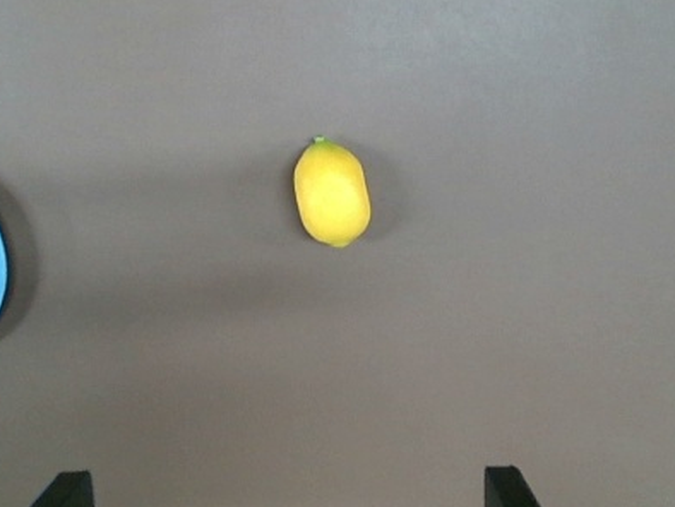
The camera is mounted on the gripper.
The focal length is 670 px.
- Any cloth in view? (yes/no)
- no
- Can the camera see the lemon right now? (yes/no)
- yes
